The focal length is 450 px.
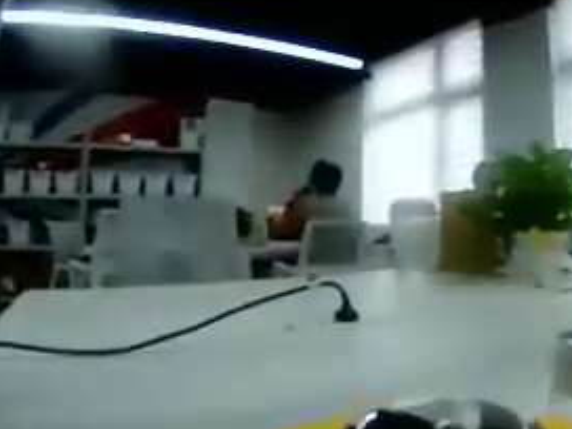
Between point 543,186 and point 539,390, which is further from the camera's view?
point 543,186

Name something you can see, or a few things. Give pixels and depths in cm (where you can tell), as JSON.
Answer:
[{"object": "black cable", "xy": [160, 341]}, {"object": "plant", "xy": [539, 190], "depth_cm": 93.6}]

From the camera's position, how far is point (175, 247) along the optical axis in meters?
1.529

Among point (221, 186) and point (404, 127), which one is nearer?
point (404, 127)

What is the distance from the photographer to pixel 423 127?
12.676 feet

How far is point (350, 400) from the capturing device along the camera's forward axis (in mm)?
329

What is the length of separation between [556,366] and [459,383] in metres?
0.207

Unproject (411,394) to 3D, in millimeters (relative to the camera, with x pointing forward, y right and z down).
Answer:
(328, 95, 148)

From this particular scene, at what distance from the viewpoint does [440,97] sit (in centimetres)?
367.0

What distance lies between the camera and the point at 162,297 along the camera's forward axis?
89.7 cm

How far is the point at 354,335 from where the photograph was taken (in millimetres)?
543

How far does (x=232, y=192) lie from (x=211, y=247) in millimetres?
4008

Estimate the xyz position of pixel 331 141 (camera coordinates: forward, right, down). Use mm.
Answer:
(5472, 549, -907)

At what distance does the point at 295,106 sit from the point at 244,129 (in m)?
1.047

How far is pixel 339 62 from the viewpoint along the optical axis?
4231 mm

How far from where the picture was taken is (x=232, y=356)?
466mm

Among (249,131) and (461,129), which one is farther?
(249,131)

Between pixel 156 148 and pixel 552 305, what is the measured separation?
5.021m
